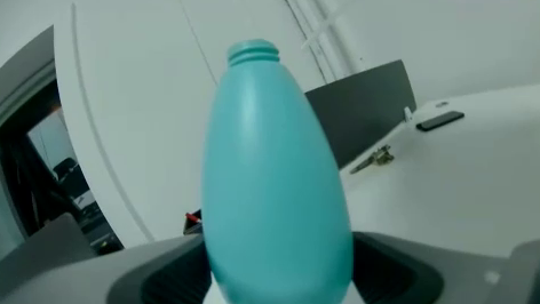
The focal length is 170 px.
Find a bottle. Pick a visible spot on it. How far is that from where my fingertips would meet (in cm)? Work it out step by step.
Where the fingertips would meet: pixel (287, 228), depth ≈ 11.0 cm
Bottle: pixel (275, 207), depth ≈ 5.0 cm
Forward = object depth − fingertip depth = 5.0 − 11.0 = -6.0 cm
Right of the fingertips ≈ -0.8 cm
Down from the fingertips ≈ -3.6 cm
Straight-line distance = √(forward² + right² + down²) = √((-6.0)² + (-0.8)² + (-3.6)²) = 7.0 cm
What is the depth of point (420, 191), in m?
0.264
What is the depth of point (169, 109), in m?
0.517
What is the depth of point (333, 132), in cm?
46.6
